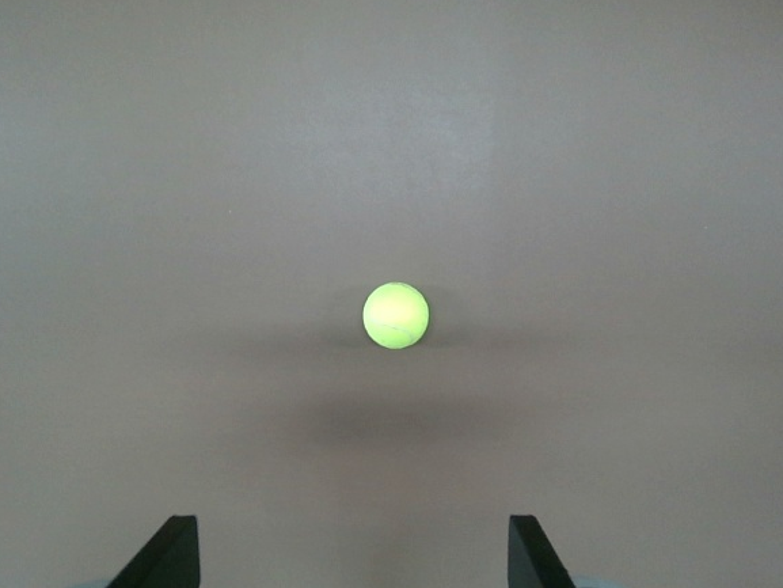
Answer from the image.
Prompt: Current distance from fingertips to the yellow-green tennis ball, in centimeters? Round it.
Response: 35 cm

